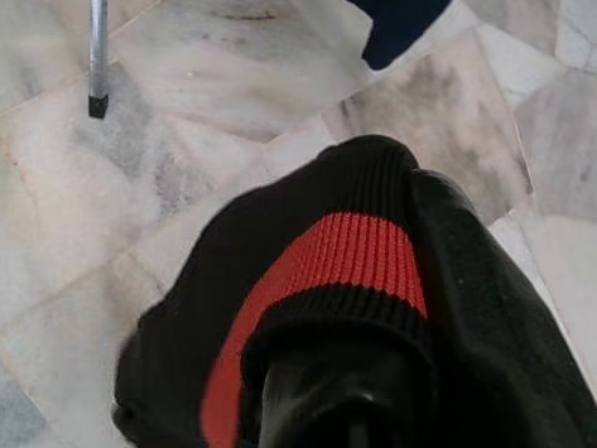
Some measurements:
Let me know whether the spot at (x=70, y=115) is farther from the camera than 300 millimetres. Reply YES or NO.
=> YES.
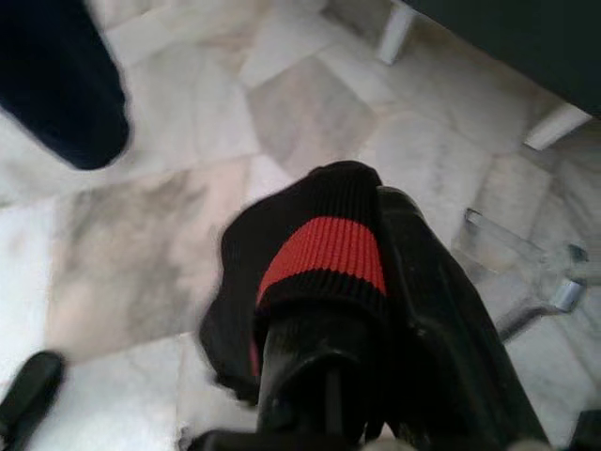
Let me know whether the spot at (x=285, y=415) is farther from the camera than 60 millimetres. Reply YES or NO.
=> YES.
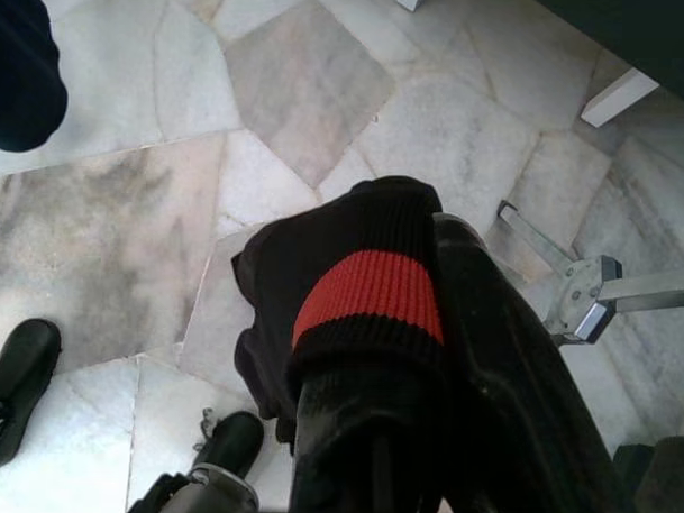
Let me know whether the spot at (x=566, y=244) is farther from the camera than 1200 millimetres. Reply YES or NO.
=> NO.
